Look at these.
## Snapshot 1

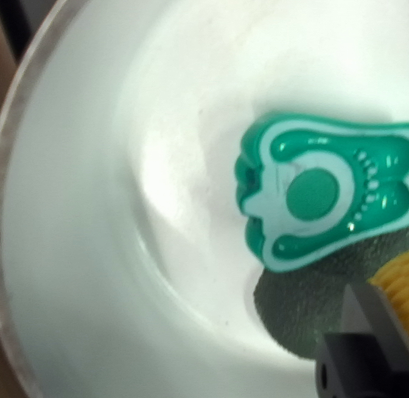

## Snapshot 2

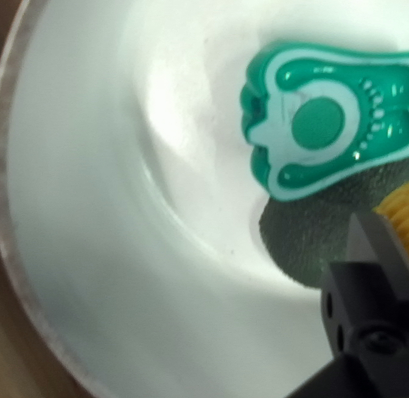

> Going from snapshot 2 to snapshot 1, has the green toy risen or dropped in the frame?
Dropped.
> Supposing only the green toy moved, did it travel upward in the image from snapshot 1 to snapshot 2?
Yes.
